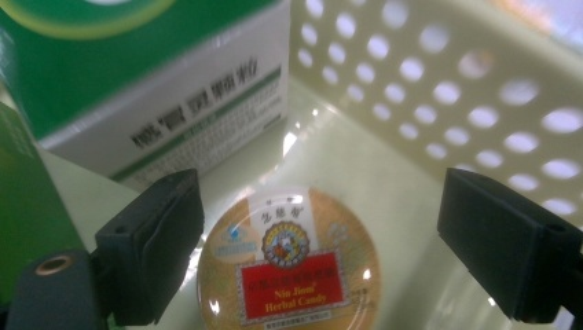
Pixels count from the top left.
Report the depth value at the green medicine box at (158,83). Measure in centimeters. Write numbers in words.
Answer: eight centimetres
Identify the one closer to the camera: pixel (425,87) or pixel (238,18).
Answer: pixel (238,18)
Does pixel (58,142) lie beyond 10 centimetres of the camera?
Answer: no
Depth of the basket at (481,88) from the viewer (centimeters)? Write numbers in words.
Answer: ten centimetres
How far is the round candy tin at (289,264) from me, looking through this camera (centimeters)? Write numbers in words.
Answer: eleven centimetres
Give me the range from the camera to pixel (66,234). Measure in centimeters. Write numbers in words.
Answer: fourteen centimetres
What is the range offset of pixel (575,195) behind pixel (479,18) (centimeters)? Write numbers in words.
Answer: two centimetres
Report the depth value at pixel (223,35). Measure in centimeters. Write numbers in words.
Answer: nine centimetres
